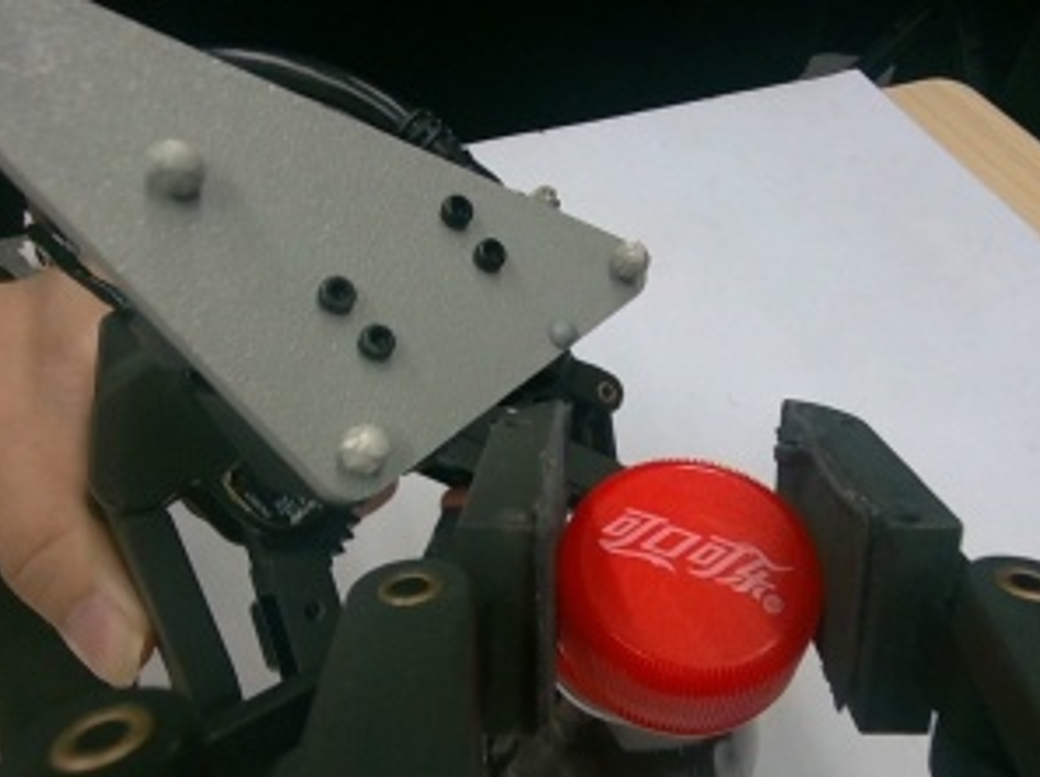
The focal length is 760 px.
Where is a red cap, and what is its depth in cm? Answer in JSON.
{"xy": [691, 575], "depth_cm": 8.1}
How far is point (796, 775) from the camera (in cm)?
26.2
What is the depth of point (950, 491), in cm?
33.6
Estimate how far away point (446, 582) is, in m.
0.070
